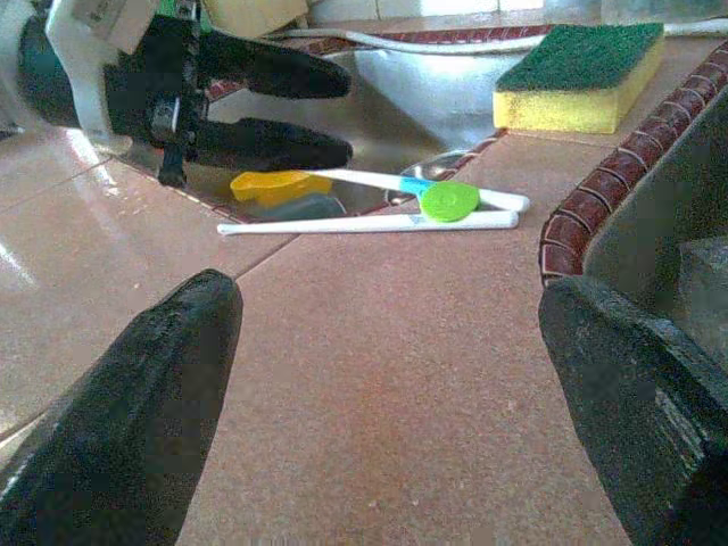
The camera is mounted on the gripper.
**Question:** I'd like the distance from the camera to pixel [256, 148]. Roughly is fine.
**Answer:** It's about 21 centimeters away.

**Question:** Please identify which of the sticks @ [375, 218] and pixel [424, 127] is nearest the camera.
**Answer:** the sticks @ [375, 218]

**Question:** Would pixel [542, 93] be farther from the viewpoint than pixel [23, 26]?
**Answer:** Yes

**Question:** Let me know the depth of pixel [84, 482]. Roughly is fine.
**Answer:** Maybe 5 centimeters.

